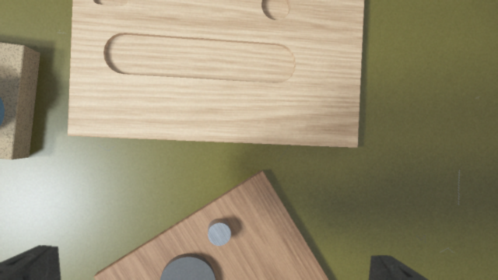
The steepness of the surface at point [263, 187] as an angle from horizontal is 0°.
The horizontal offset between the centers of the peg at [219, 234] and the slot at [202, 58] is 104 mm.
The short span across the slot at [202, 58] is 24 mm.
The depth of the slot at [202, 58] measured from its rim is 5 mm.
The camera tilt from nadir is 7°.
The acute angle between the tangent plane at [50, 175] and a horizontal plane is 0°.
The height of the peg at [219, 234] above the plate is 12 mm.
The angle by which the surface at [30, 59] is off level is 90°.
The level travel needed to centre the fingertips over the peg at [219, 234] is 15 mm.
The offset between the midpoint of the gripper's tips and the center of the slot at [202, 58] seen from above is 89 mm.
